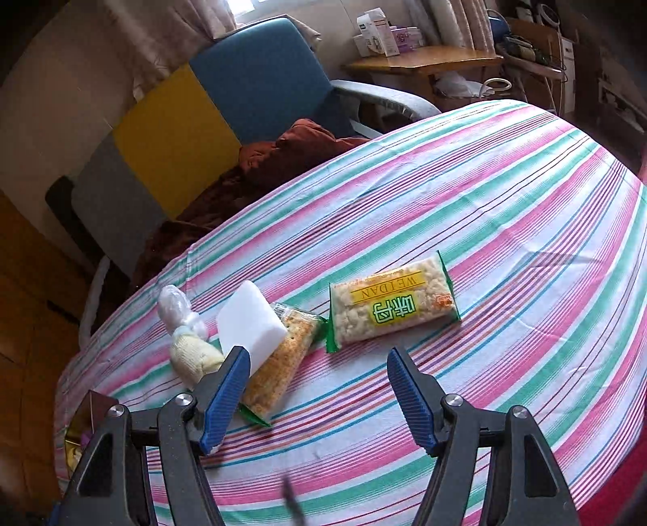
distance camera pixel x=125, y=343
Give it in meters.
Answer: 0.328m
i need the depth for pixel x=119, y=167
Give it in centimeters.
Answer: 61.5cm
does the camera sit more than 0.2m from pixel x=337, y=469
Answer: no
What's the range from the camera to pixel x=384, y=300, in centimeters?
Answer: 18.4cm
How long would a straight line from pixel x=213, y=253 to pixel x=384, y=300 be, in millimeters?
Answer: 260mm
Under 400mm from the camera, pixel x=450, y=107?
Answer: no
